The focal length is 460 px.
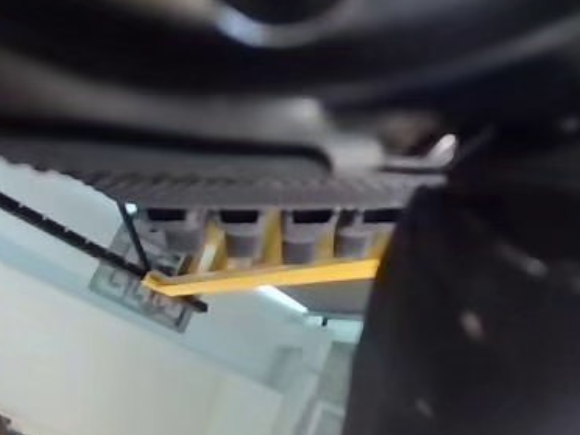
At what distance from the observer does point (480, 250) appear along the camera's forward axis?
0.048 m

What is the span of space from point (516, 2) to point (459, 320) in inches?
1.14

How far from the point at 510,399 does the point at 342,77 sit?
36 millimetres

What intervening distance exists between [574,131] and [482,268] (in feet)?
0.052

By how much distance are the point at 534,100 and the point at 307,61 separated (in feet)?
0.074

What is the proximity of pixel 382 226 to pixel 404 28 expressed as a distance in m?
0.067

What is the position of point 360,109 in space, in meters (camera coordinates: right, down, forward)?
(0.007, -0.011, 0.052)

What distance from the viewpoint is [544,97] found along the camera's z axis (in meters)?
0.048

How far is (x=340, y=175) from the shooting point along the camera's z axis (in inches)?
2.34

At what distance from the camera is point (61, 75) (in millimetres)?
50

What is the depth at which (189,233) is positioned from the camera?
108mm

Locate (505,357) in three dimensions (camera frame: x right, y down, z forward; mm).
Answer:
(21, 14, 45)

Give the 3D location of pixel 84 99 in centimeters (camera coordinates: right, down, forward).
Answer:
(-2.2, -1.2, 5.1)

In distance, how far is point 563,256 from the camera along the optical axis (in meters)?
0.044

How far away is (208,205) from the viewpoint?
0.084 metres

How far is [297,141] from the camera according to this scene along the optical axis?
2.17 inches

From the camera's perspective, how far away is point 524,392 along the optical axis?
0.044 meters
